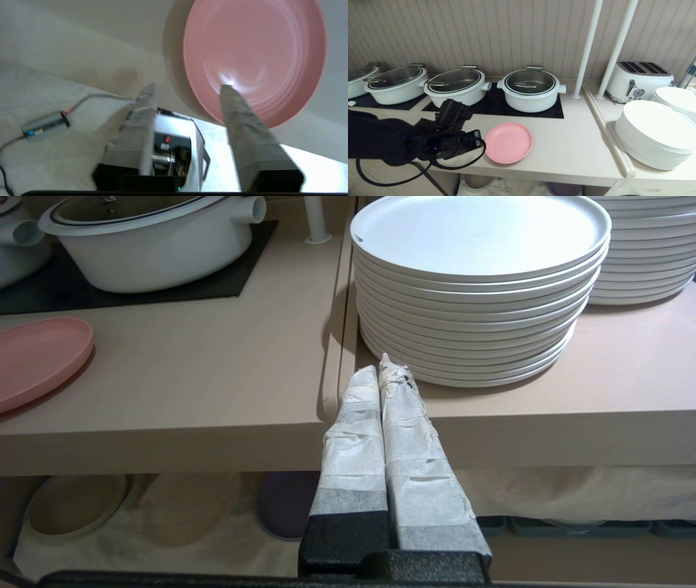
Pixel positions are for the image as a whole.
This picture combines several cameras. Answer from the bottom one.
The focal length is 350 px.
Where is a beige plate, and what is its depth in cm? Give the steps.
Pixel: (76, 504)
Edge pixels: (29, 507), (121, 504)
Apparent size = sqrt((121 - 29)^2 + (507 - 504)^2) = 92 px
Real size: about 21.5 cm
Distance = focal length * real size / apparent size = 350 * 21.5 / 92 = 81.8 cm
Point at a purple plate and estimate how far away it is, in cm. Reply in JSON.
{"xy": [285, 501], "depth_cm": 73.1}
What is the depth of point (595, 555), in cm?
66.0
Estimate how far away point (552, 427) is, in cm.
32.8
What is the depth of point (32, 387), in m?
0.394
